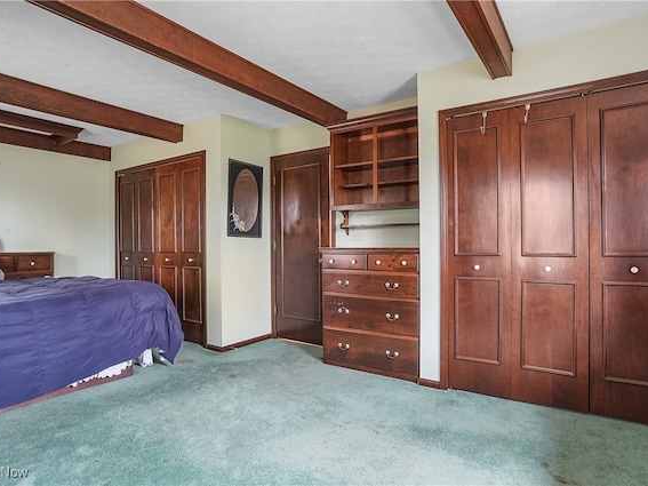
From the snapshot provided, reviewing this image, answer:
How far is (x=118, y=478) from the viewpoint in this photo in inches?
70.5

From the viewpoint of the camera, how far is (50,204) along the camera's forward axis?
16.5 feet

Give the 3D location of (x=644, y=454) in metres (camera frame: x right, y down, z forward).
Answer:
(1.61, 1.06, 1.95)

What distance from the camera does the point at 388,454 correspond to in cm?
198

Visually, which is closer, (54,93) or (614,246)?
(614,246)

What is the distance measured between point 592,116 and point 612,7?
1.93 ft

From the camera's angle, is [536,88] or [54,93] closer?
[536,88]

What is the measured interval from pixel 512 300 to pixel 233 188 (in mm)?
2901

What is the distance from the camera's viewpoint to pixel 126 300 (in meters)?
3.10

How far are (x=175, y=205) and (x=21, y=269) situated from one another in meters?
1.88

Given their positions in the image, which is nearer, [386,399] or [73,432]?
[73,432]

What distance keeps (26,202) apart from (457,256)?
5.01 m

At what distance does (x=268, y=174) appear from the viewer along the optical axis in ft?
15.1

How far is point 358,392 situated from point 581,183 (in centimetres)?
202

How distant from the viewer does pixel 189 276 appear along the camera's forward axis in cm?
440

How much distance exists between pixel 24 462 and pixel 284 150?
349 centimetres

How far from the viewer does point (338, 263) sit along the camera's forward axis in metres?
3.39

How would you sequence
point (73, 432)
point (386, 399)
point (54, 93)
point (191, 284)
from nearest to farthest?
point (73, 432) → point (386, 399) → point (54, 93) → point (191, 284)

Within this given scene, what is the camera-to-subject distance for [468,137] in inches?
110

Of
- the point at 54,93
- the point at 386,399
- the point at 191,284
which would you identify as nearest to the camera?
the point at 386,399

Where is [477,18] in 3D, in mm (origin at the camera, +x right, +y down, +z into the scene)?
(787, -1150, 2001)

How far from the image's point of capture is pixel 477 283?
9.09 ft

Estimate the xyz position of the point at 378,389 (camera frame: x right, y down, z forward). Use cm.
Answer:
(40, 107, 286)
